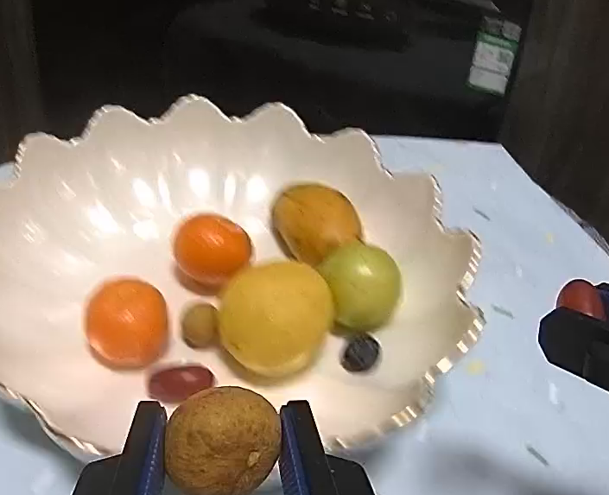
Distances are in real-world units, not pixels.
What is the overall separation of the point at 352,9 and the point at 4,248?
0.431 meters

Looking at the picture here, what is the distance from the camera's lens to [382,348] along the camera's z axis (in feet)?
0.935

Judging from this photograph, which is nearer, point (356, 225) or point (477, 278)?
point (356, 225)

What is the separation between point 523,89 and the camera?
0.545 m

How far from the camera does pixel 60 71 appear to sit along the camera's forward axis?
0.619 m

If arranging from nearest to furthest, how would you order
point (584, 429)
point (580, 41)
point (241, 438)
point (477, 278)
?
point (241, 438), point (584, 429), point (477, 278), point (580, 41)

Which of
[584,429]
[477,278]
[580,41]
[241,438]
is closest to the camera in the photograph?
[241,438]

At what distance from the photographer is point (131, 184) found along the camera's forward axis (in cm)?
34.2

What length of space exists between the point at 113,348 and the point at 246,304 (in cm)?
6.9

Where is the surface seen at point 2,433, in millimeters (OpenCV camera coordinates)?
(-145, 90, 216)

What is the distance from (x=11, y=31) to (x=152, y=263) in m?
0.483

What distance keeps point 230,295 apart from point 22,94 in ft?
1.873

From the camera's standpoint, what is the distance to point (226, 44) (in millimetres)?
575

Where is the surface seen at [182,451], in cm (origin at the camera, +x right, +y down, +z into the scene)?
(-2.5, 4.2, 10.3)

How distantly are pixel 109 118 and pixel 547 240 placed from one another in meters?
0.355

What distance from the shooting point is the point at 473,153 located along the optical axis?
1.658 feet

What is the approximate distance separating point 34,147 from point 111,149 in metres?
0.054

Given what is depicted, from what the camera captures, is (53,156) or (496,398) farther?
(53,156)

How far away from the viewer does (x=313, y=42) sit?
1.833 ft

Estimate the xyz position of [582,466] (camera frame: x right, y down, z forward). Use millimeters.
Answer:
(162, 118, 252)

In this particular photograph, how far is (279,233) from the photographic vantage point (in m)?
0.342

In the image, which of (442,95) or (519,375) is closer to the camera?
(519,375)

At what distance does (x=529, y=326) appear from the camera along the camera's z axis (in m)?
0.336
